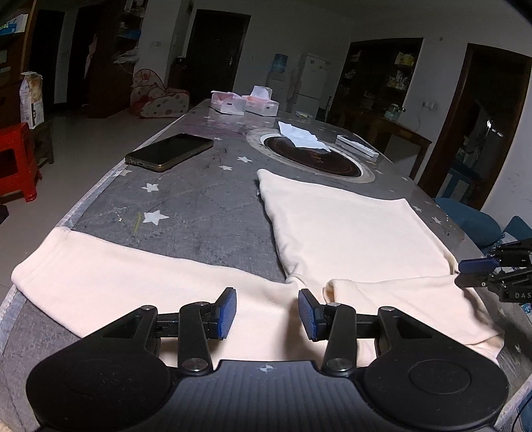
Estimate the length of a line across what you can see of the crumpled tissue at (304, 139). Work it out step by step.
Real span ≈ 14.6 cm
Edge pixels: (279, 130), (329, 149)
Span in pixels = sqrt((329 - 279)^2 + (149 - 130)^2) = 53 px
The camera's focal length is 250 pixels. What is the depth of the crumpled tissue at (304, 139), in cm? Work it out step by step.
Depth = focal length * real span / span in pixels = 250 * 14.6 / 53 = 68.9 cm
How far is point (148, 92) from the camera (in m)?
3.075
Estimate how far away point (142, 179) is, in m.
0.284
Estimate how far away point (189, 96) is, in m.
2.931
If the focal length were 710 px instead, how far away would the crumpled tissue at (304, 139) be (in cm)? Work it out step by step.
Depth = focal length * real span / span in pixels = 710 * 14.6 / 53 = 195.6 cm
